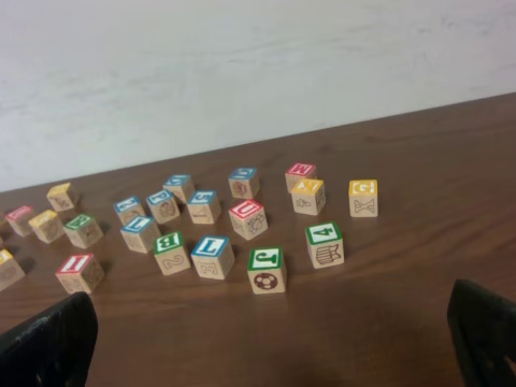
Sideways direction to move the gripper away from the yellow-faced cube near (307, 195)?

left

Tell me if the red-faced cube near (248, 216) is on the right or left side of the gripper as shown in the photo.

left

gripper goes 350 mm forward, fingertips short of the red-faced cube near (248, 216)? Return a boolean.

false

